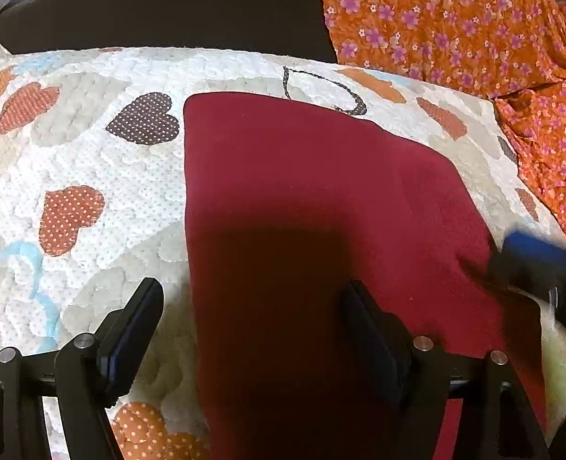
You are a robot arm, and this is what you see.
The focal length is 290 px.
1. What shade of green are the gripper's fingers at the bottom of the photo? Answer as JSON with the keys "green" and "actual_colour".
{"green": false, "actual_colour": "black"}
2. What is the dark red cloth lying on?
The dark red cloth is lying on a pale quilt with a heart pattern.
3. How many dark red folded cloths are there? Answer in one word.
One
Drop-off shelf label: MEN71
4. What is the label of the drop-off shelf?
The drop-off shelf is labelled MEN71.
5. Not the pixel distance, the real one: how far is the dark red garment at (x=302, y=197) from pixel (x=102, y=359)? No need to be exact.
They're about 102 millimeters apart.
